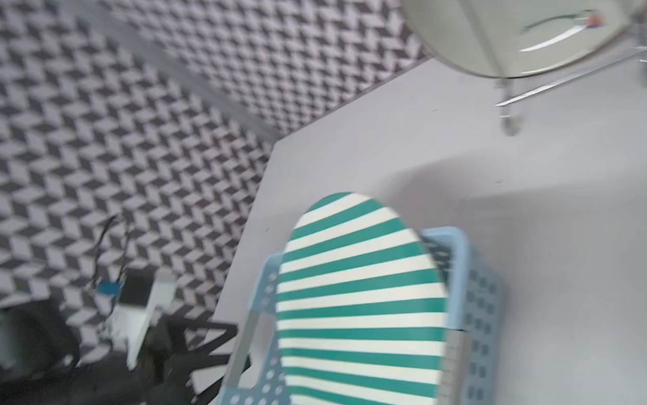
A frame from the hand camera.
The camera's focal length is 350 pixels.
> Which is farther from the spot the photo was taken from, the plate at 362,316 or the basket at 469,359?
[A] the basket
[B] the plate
B
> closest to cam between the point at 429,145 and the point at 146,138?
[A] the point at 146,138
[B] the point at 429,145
B
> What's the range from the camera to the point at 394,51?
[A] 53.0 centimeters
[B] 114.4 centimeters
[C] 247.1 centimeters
A
